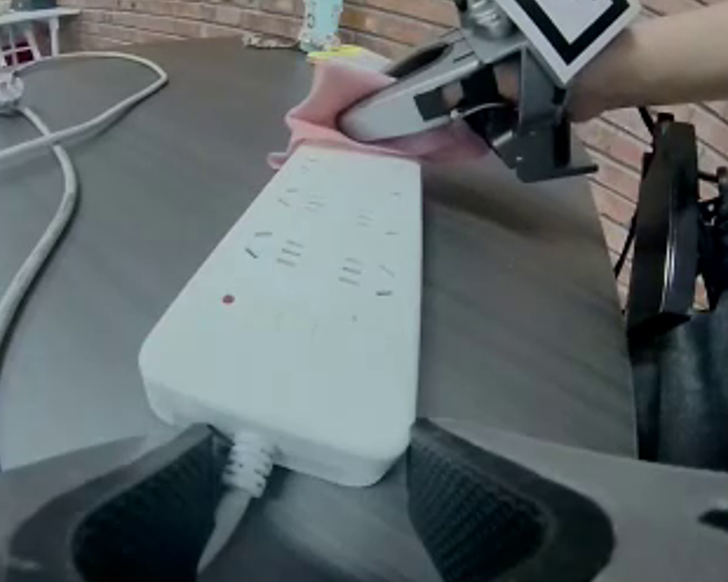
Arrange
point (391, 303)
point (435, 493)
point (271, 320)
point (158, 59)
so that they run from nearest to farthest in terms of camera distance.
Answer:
point (435, 493), point (271, 320), point (391, 303), point (158, 59)

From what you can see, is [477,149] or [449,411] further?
[477,149]

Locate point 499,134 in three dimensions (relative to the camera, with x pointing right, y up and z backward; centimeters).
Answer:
(9.6, 10.6, -22.8)

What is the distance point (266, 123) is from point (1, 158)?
0.23 metres

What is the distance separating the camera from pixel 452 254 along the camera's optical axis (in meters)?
0.23

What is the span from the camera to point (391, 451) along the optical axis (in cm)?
9.6

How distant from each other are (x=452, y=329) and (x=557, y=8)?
175 mm

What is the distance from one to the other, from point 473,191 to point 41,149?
36.6 cm

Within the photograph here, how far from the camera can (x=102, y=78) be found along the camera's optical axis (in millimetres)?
329

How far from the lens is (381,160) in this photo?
9.13 inches

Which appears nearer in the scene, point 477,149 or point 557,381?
point 557,381

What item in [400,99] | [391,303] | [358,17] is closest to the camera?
[391,303]

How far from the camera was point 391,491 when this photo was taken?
11.4 cm

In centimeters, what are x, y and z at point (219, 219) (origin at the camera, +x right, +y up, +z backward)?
(-8.4, 4.1, -19.2)

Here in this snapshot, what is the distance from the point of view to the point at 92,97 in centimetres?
28.2

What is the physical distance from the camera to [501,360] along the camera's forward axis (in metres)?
0.17

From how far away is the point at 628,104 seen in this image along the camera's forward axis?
18.7 cm

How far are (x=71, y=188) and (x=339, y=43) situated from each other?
2.376 feet

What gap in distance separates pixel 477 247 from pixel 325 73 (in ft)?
0.51

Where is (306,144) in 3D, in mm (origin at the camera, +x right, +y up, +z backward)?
(-38, 100, -225)

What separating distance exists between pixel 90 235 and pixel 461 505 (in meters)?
0.20

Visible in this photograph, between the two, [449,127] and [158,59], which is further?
[158,59]

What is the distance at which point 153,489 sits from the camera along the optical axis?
6.0 centimetres
